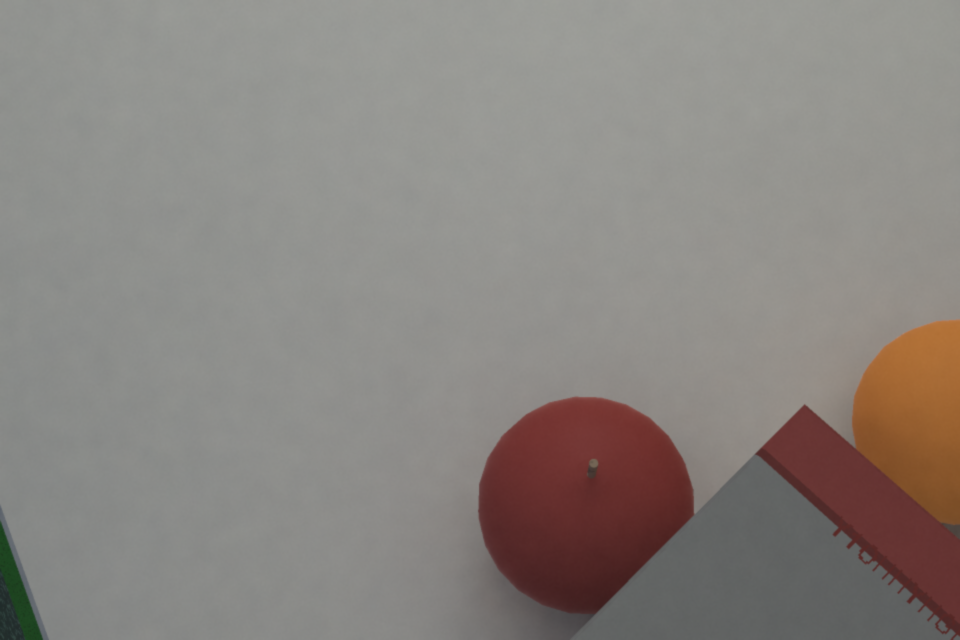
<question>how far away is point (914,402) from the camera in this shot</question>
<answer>41.0cm.</answer>
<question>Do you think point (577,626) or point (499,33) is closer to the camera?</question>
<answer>Point (577,626).</answer>
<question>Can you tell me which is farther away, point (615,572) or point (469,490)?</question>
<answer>Point (469,490).</answer>
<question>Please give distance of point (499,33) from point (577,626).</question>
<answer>22.7cm.</answer>
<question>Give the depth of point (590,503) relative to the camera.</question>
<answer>39.2cm.</answer>
